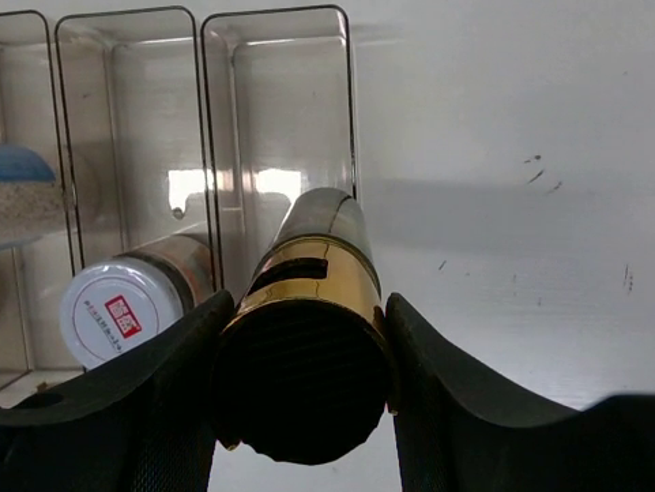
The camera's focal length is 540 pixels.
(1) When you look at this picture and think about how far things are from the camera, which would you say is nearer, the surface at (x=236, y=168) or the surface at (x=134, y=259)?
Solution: surface at (x=134, y=259)
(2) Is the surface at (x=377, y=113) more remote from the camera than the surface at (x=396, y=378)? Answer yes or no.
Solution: Yes
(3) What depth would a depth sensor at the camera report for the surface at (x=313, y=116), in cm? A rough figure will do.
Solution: 34
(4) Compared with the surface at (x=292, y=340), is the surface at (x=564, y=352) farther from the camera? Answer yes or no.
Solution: Yes
